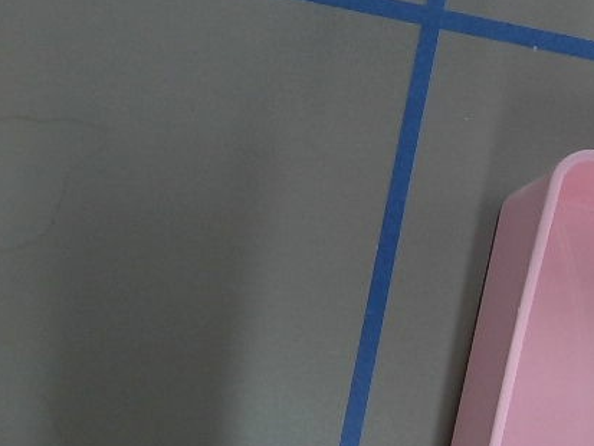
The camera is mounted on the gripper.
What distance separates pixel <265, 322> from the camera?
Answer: 34.8 cm
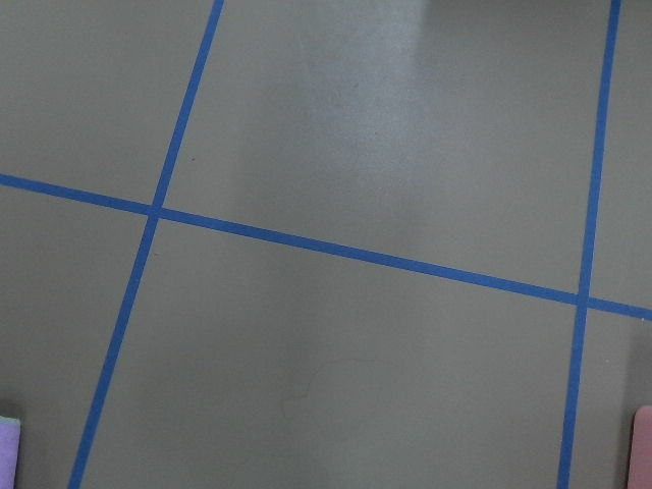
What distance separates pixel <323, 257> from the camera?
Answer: 42.8 cm
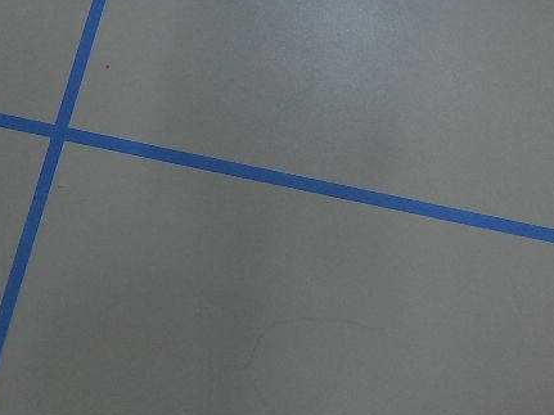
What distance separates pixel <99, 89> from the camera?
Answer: 43.4 cm
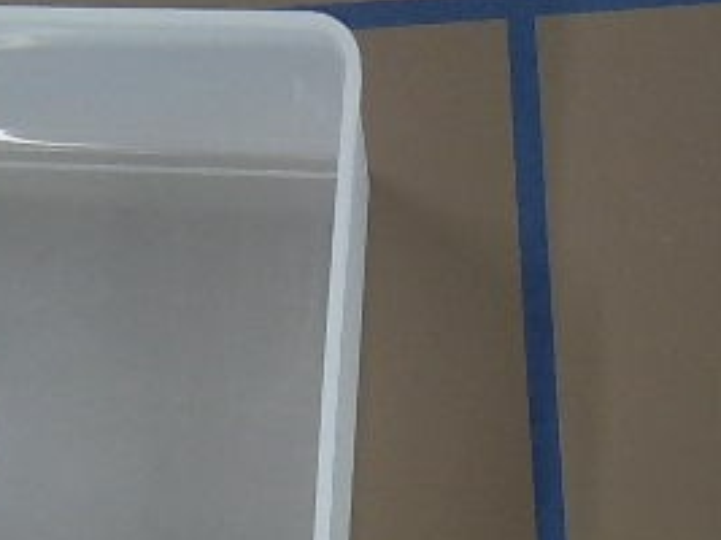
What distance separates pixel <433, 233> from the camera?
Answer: 44.1 cm
